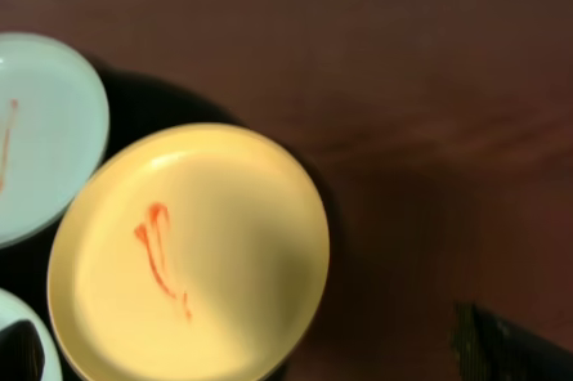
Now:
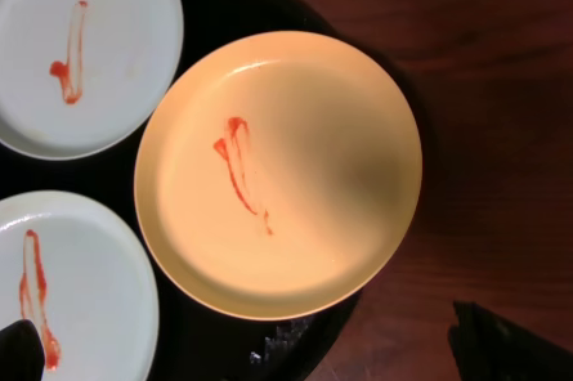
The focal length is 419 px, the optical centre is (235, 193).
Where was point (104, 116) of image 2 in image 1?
[24, 206]
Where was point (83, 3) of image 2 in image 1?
[14, 103]
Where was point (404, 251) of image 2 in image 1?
[325, 330]
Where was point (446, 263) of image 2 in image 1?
[365, 339]
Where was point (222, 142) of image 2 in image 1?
[142, 227]
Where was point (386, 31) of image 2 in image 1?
[294, 130]
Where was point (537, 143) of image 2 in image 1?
[431, 221]
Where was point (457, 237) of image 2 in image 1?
[373, 312]
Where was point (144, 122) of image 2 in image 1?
[63, 210]
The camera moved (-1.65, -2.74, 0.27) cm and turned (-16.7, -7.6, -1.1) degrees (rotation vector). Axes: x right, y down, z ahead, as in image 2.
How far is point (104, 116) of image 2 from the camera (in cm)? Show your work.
Same point in image 1: (24, 206)
Lens distortion: small
With the camera's turn undone = (24, 206) rotated by (16.7, 7.6, 1.1) degrees = (85, 80)
Disparity in y = 80 - 116 = -36 px
Pixels from centre = 80 - 193 = -113 px
Depth = (focal length * move down - pixels from centre * move ahead) / disparity = (419 * (-2.74) - (-113) * 0.27) / (-36) = (-1148.06 - (-30.51)) / (-36) = -1117.55 / (-36) = 31.0 cm
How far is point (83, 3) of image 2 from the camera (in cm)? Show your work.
Same point in image 1: (14, 103)
Lens distortion: small
With the camera's turn undone = (14, 103) rotated by (16.7, 7.6, 1.1) degrees = (64, -31)
Disparity in y = -31 - 3 = -34 px
Pixels from centre = -31 - 193 = -224 px
Depth = (focal length * move down - pixels from centre * move ahead) / disparity = (419 * (-2.74) - (-224) * 0.27) / (-34) = (-1148.06 - (-60.48)) / (-34) = -1087.58 / (-34) = 32.0 cm
